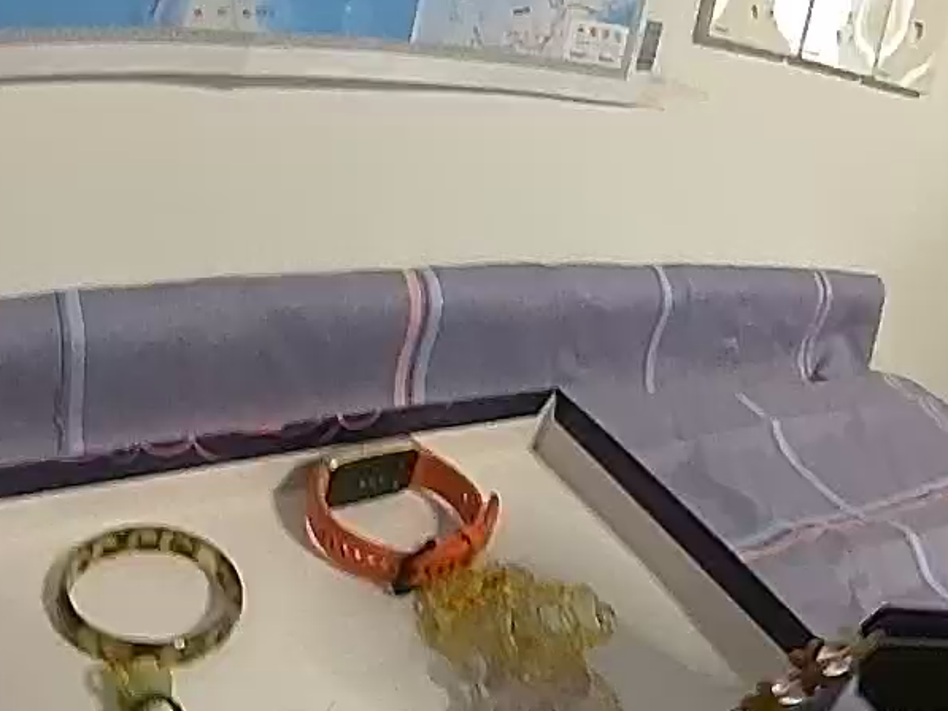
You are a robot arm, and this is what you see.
how far away is the orange watch from the camera in this shot
Use centimeters. Round it.
37 centimeters
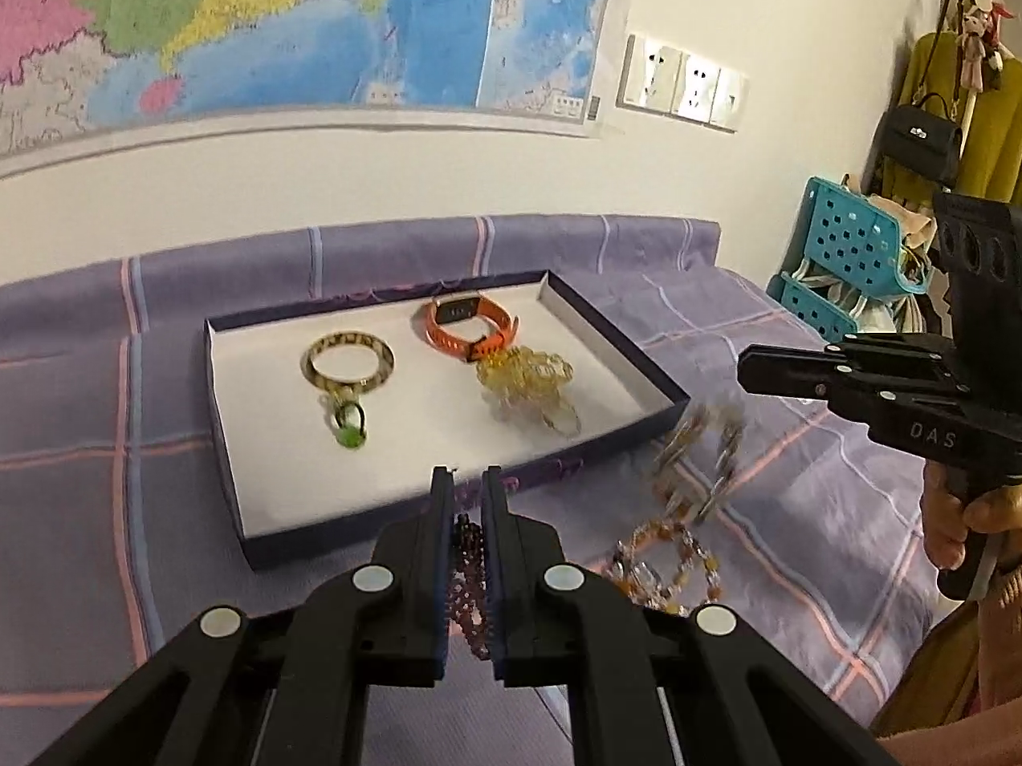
how far away is the orange watch from the camera in this shot
Use centimeters. Round it.
39 centimeters
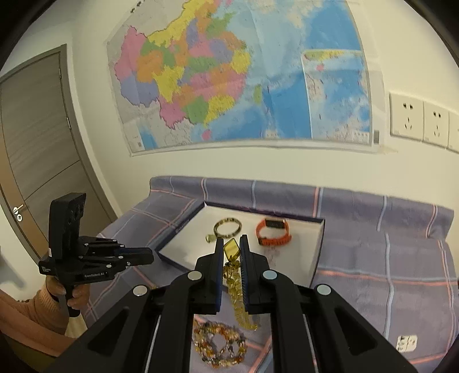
how far away is the map seen at (200, 71) from the camera in this shot
Use centimeters. Round it.
36 centimeters
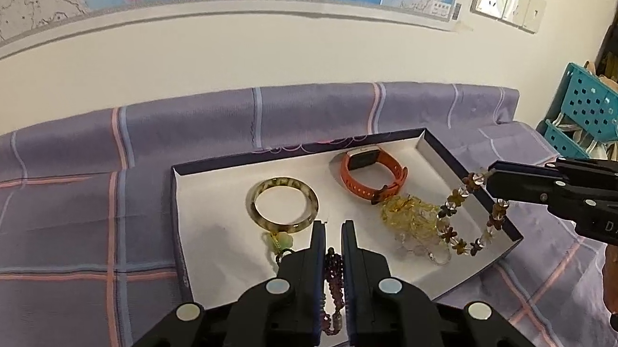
how far away is the blue perforated crate seen at (558, 138) from the camera in this shot
Use centimeters. Round it.
74 centimeters
